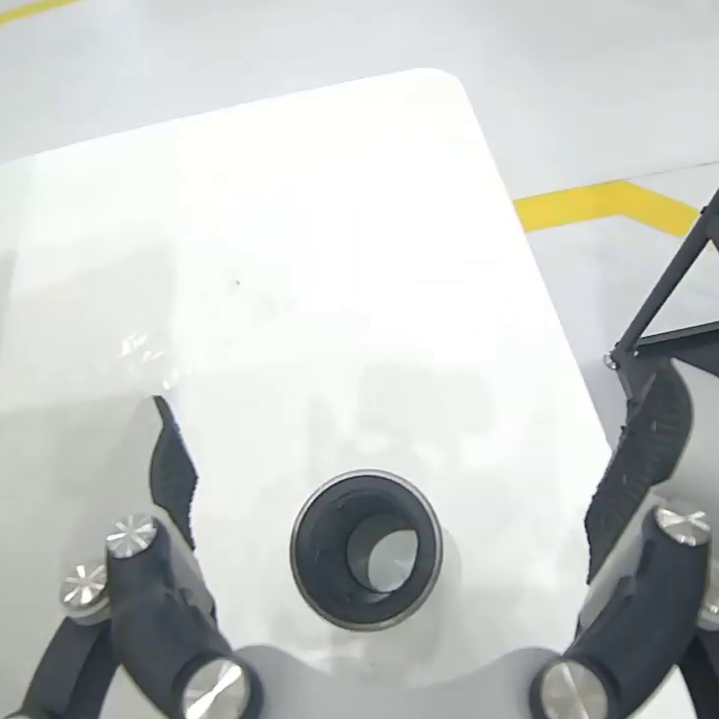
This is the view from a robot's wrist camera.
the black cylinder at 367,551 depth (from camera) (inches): 8.3
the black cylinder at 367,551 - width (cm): 4.9
